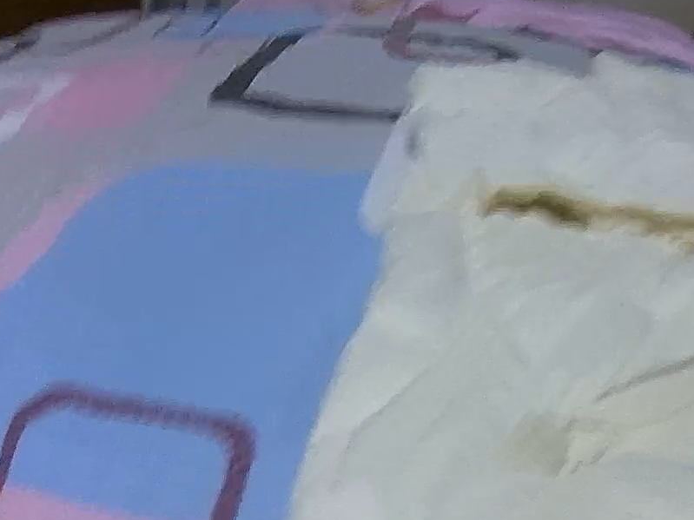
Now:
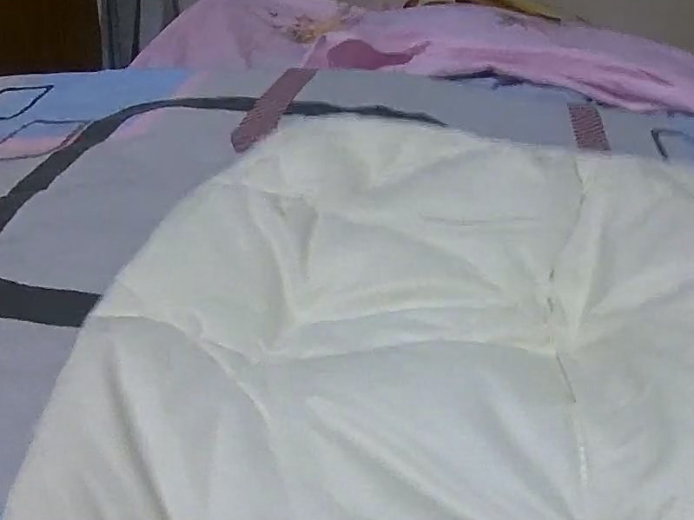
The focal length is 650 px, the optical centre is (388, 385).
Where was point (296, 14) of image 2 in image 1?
out of view
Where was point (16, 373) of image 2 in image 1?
[316, 131]
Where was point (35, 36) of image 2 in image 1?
hidden
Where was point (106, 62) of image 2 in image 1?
hidden
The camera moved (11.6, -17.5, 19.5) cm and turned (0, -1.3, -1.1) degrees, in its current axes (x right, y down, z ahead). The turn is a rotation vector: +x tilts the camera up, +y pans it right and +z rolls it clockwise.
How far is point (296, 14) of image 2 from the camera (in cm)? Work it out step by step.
Match in image 1: out of view, so can't triangulate
Depth by eye ~ 89.1 cm
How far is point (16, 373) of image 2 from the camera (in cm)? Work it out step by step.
Match in image 1: (316, 131)
Lens distortion: too large to triangulate
Depth by eye ~ 23.7 cm
